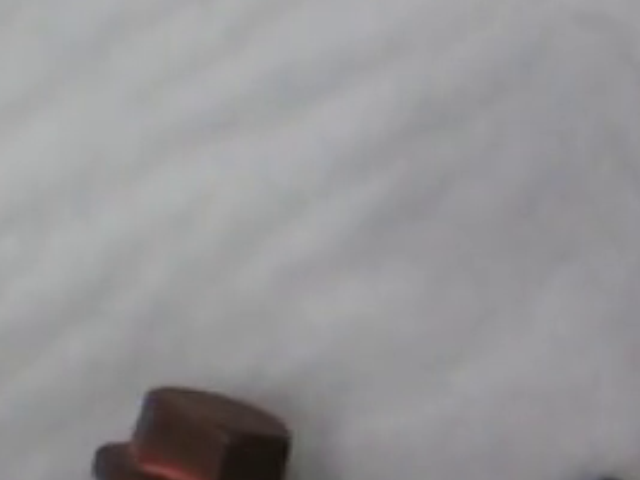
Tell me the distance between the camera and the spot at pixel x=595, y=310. Approximately 0.11 meters.
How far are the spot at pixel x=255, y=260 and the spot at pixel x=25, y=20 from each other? 0.03 meters
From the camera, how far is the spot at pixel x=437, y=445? The camera is 0.11 meters from the spot at pixel x=437, y=445.
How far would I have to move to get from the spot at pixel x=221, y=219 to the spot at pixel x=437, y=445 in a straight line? 0.03 meters
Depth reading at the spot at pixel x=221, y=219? Somewhere near 0.11 meters.
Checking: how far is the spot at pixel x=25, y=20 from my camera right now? 0.11 meters, roughly.
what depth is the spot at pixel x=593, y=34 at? 0.11 meters from the camera.
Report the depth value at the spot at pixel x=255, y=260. It's about 0.11 meters away.
